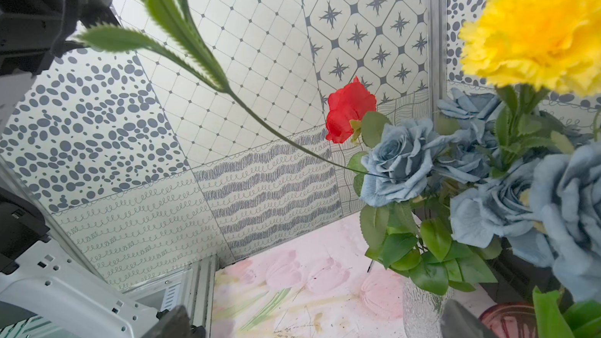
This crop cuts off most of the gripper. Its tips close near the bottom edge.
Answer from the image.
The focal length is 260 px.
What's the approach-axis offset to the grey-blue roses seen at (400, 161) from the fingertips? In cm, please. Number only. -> 17.6
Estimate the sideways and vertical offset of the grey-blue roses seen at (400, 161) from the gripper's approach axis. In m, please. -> right by 0.088 / down by 0.021
